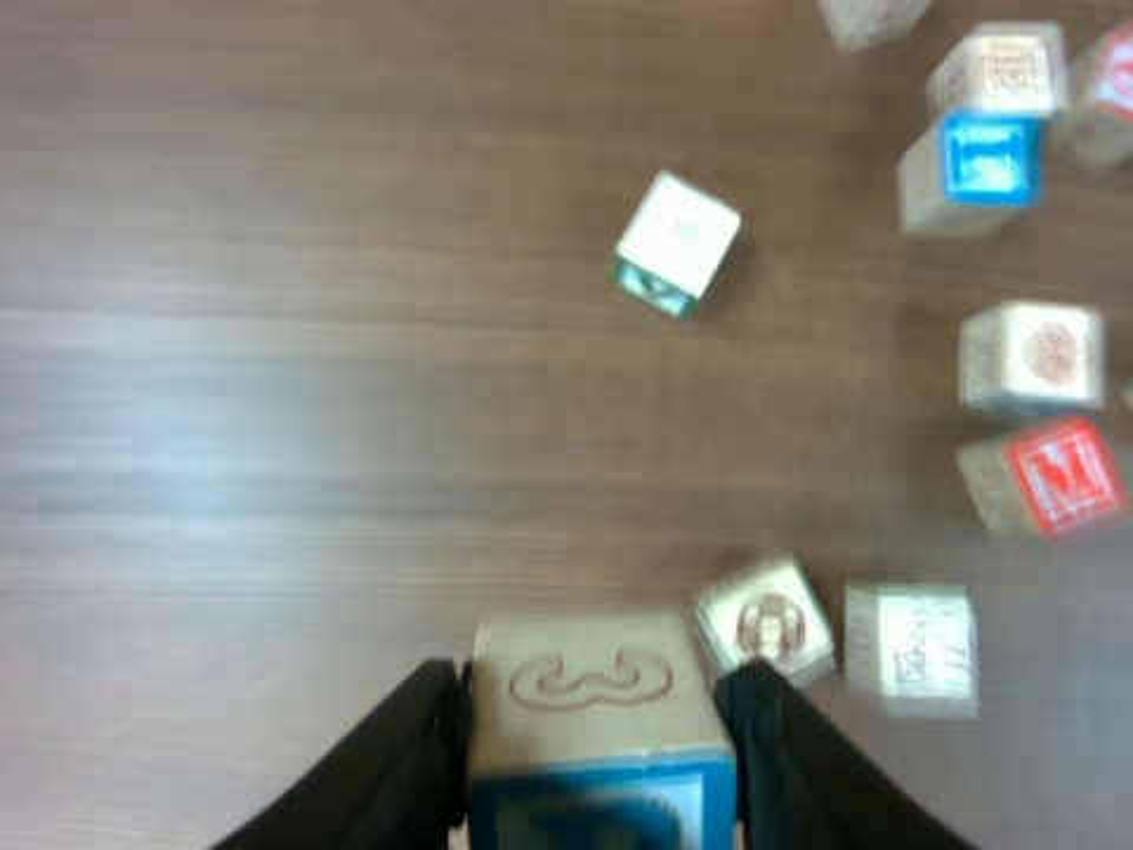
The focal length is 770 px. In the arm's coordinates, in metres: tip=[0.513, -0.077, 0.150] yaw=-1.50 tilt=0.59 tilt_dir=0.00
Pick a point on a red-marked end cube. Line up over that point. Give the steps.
Red-marked end cube: at (1063, 468)
Spot straight below the gripper: (598, 697)
Error right in the picture: about 0.153 m
Error up in the picture: about 0.041 m
Picture right, in the arm's axes = (cos(yaw), sin(yaw)) = (cos(-1.50), sin(-1.50)) = (0.071, -0.997)
Picture up, in the arm's axes = (-sin(yaw), cos(yaw)) = (0.997, 0.071)
Move = error right * picture right + error up * picture up = 0.153 * (0.071, -0.997) + 0.041 * (0.997, 0.071) = (0.052, -0.150) m
Goal = tip + move = (0.513, -0.077) + (0.052, -0.150) = (0.565, -0.227) m
Length of the move = sqrt(0.052^2 + (-0.150)^2) = 0.159 m
Lined up before moving (within 0.02 m)? 0.159 >= 0.02, so no
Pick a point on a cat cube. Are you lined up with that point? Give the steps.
Cat cube: at (676, 244)
Spot straight below the gripper: (598, 697)
Error right in the picture: about 0.030 m
Error up in the picture: about 0.111 m
Picture right, in the arm's axes = (cos(yaw), sin(yaw)) = (cos(-1.50), sin(-1.50)) = (0.071, -0.997)
Picture up, in the arm's axes = (-sin(yaw), cos(yaw)) = (0.997, 0.071)
Move = error right * picture right + error up * picture up = 0.030 * (0.071, -0.997) + 0.111 * (0.997, 0.071) = (0.113, -0.022) m
Goal = tip + move = (0.513, -0.077) + (0.113, -0.022) = (0.626, -0.099) m
Length of the move = sqrt(0.113^2 + (-0.022)^2) = 0.115 m
Lined up (within 0.02 m)? 0.115 >= 0.02, so no
